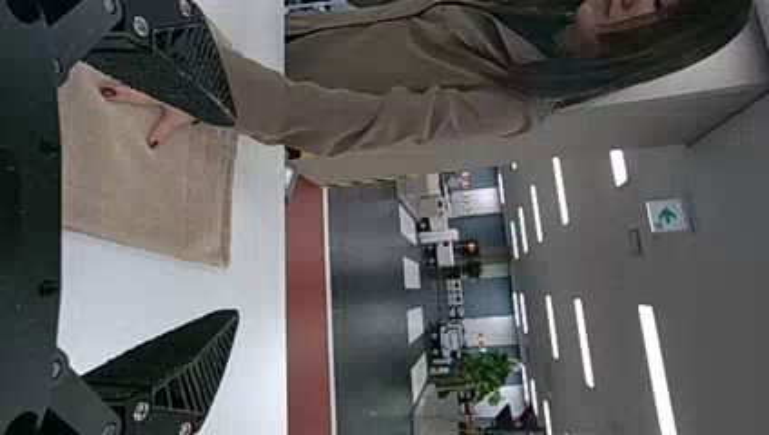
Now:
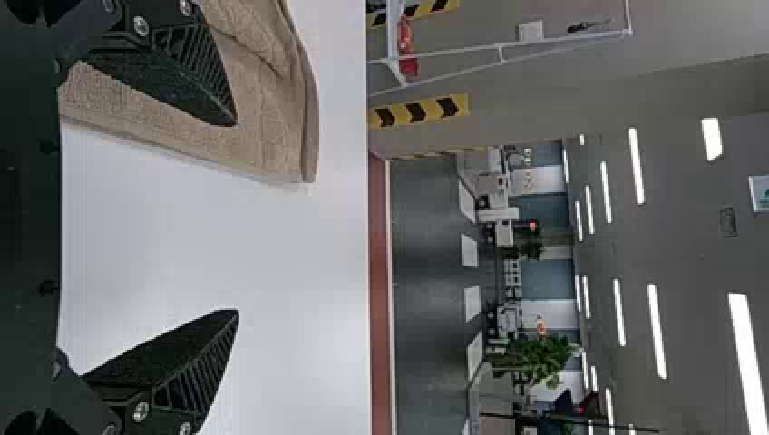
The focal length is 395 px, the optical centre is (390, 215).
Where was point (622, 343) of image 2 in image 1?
[556, 356]
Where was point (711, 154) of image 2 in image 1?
[619, 181]
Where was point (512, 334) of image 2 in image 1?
[455, 353]
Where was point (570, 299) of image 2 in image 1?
[509, 316]
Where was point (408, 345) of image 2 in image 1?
[350, 372]
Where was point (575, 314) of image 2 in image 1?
[514, 329]
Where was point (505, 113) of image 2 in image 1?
[435, 144]
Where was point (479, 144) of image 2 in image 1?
[412, 172]
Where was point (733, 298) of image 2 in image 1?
[642, 309]
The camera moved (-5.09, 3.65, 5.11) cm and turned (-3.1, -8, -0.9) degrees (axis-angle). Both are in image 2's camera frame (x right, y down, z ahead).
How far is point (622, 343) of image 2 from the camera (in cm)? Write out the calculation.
Same point in image 1: (556, 356)
Lens distortion: small
Corrected for the turn = (556, 356) rotated by (3.1, 8, 0.9) degrees = (619, 345)
Shift in x = 619 - 622 = -3 px, too small to triangulate
Depth by eye ≈ 758.3 cm
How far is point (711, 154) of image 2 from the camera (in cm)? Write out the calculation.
Same point in image 1: (619, 181)
Lens distortion: small
Corrected for the turn = (619, 181) rotated by (3.1, 8, 0.9) degrees = (702, 159)
Shift in x = 702 - 711 = -9 px, too small to triangulate
Depth by eye ≈ 346.6 cm
